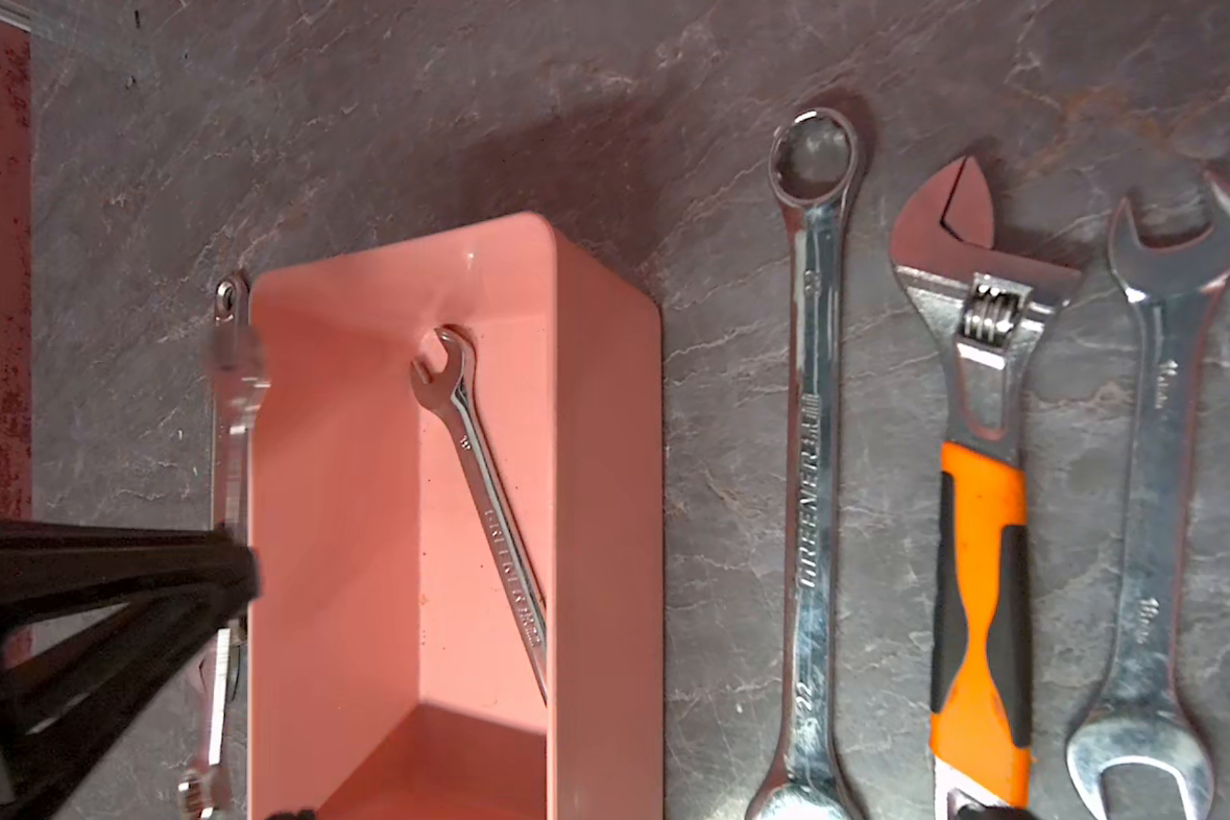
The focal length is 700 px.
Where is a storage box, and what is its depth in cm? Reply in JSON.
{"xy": [484, 799], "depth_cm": 33.3}
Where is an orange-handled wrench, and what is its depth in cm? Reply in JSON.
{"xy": [985, 295], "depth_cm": 22.0}
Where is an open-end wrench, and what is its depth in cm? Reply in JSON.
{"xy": [442, 391], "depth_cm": 34.0}
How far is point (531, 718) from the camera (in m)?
0.320
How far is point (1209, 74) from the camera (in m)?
0.202
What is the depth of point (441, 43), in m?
0.356
